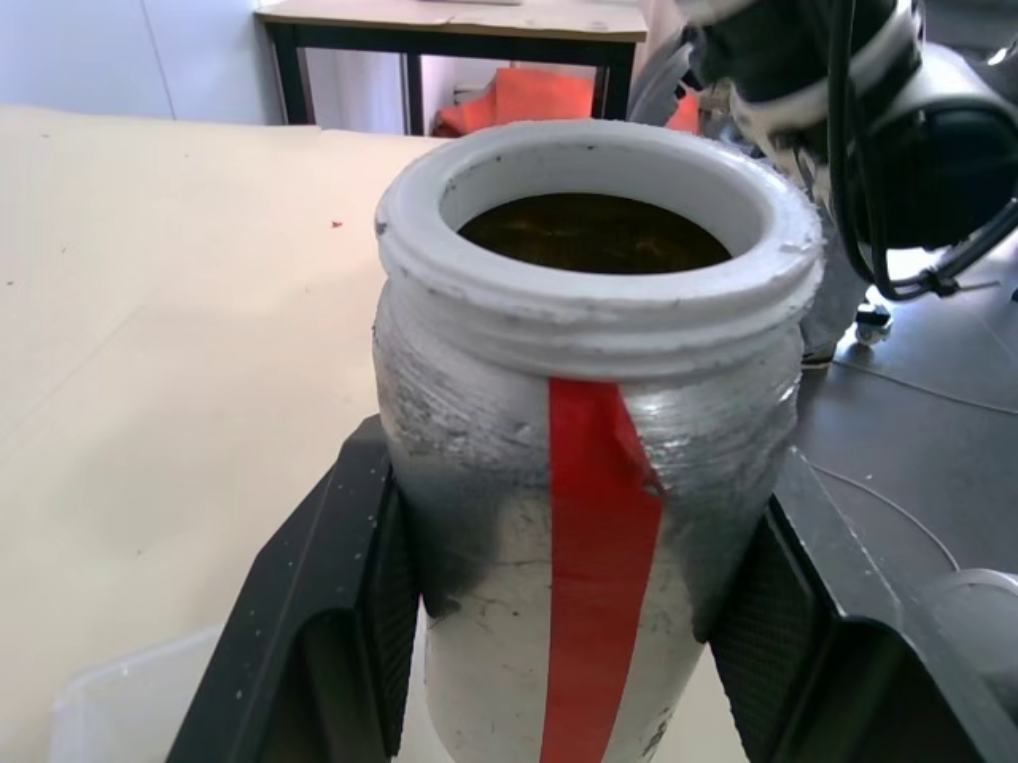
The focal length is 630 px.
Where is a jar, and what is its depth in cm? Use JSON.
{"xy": [589, 425], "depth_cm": 5.5}
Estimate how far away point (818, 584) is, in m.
0.06
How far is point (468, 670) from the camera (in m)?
0.08
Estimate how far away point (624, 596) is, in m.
0.06
